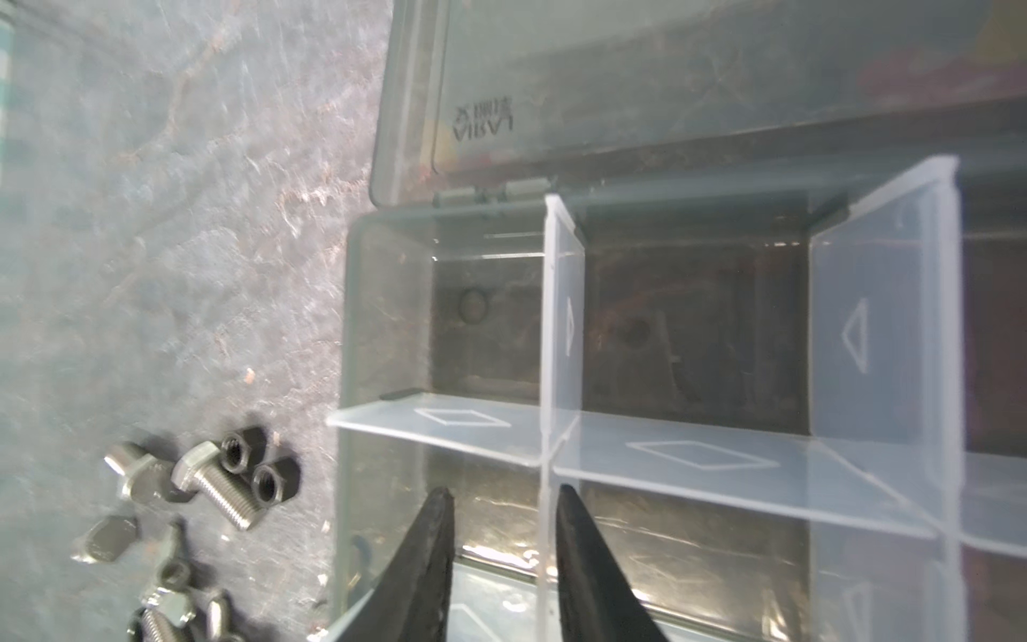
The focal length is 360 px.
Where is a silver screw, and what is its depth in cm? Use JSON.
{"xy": [198, 473], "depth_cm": 19.5}
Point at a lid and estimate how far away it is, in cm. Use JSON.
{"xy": [583, 92], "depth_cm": 14.8}
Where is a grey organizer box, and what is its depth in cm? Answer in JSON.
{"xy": [658, 311], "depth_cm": 13.2}
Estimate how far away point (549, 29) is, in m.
0.155
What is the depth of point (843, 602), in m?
0.094
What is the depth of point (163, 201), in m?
0.253
